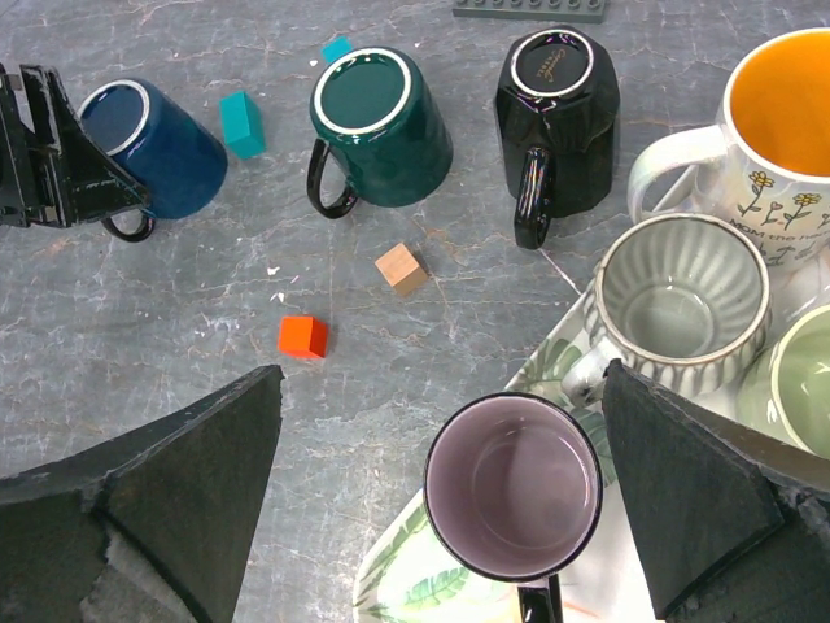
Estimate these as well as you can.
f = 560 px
Prompt: In the image, going from the green mug at <383, 135> to the wooden block at <402, 271>, is the direction up or down?
(A) down
(B) up
Response: A

Prompt: Is the green mug at <383, 135> located left or right of the gripper in the camera view?
(A) left
(B) right
Response: A

Prompt: On the screen, which way vertically is the wooden block at <402, 271> from the dark blue mug at <139, 126>? Up or down?
(A) down
(B) up
Response: A

Prompt: which way from the wooden block at <402, 271> is the gripper in the image, left or right?
(A) left
(B) right
Response: B

Prompt: The dark blue mug at <139, 126> is fixed in place; which horizontal direction should the green mug at <383, 135> be shifted to reach it?
(A) right
(B) left
Response: B

